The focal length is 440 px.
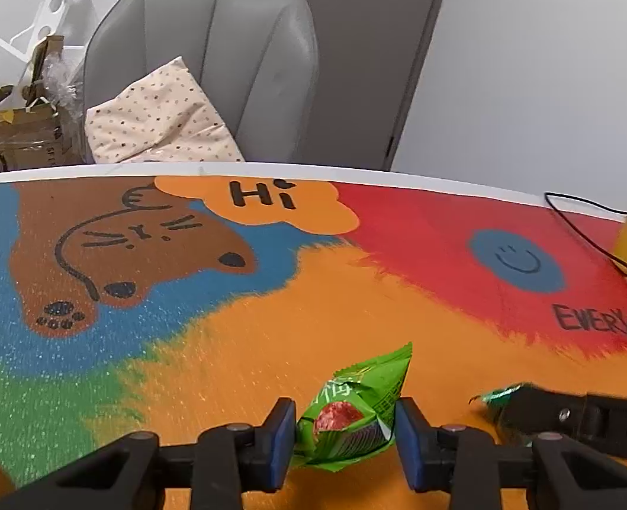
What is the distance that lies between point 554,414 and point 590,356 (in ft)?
0.527

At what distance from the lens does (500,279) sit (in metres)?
0.324

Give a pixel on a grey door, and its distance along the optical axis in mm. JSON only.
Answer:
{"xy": [351, 26], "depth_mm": 1656}

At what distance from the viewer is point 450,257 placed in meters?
0.336

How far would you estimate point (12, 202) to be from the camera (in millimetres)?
296

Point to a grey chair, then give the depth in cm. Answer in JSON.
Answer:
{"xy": [209, 67], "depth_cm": 86.0}

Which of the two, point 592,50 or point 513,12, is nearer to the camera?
point 592,50

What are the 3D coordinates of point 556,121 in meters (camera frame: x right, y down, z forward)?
(0.637, -0.377, 1.018)

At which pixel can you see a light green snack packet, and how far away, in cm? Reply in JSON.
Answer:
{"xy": [351, 417], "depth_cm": 14.1}

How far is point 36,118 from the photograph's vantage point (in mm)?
1275

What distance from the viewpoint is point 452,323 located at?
270mm

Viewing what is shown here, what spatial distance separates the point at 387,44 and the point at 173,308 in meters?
1.796

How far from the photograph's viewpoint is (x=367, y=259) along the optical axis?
31.0cm

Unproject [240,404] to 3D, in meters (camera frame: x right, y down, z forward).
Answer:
(-0.035, 0.068, 0.195)

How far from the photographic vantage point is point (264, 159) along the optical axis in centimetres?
88.1

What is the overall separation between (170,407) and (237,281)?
0.323ft

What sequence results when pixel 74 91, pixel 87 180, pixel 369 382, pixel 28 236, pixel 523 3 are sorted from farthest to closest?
pixel 74 91, pixel 523 3, pixel 87 180, pixel 28 236, pixel 369 382

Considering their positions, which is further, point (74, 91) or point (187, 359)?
point (74, 91)

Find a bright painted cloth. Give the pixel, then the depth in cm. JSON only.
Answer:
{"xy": [292, 322], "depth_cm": 24.5}

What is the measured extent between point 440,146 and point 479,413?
1.559 m

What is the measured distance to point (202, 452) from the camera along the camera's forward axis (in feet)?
0.285
